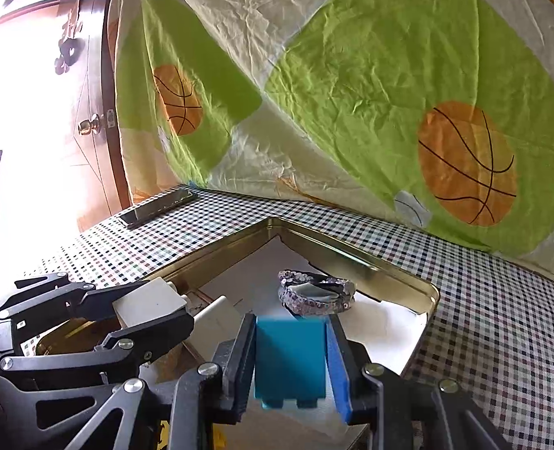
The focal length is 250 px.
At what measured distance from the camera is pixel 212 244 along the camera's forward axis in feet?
0.79

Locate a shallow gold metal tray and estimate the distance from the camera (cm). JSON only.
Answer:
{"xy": [372, 265], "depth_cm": 21.7}

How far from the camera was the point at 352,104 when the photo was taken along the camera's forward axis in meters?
0.30

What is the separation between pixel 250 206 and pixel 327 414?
36.5cm

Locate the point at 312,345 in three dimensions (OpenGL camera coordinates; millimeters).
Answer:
(15, -52, -100)

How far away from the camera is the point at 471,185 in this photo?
0.25 meters

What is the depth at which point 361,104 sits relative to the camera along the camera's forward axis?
29.3 centimetres

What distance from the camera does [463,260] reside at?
280 millimetres

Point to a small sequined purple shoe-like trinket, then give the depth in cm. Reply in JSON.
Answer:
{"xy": [315, 294], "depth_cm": 18.8}

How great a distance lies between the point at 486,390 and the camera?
4.67 inches

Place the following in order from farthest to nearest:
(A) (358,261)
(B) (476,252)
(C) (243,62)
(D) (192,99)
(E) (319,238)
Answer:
(D) (192,99)
(C) (243,62)
(B) (476,252)
(E) (319,238)
(A) (358,261)

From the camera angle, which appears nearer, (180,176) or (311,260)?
(311,260)

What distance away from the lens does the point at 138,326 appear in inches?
4.05

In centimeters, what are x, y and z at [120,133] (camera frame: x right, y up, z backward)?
(-39.7, 24.6, -52.5)

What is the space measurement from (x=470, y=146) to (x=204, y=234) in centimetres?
38.5

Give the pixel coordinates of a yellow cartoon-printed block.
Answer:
(219, 448)

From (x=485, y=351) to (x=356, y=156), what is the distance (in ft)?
0.97

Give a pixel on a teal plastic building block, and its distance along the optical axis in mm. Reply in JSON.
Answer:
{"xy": [289, 357], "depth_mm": 97}

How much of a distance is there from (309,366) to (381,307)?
14.6cm

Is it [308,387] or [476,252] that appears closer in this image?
[308,387]

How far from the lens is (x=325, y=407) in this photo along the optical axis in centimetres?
12.0
